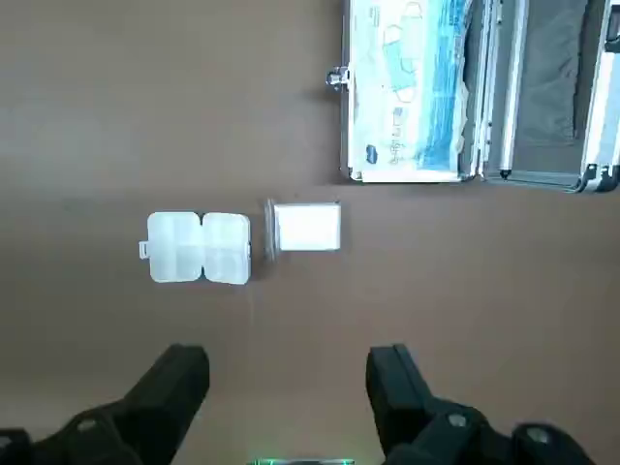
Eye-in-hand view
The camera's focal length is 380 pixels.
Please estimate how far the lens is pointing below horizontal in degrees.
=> 79°
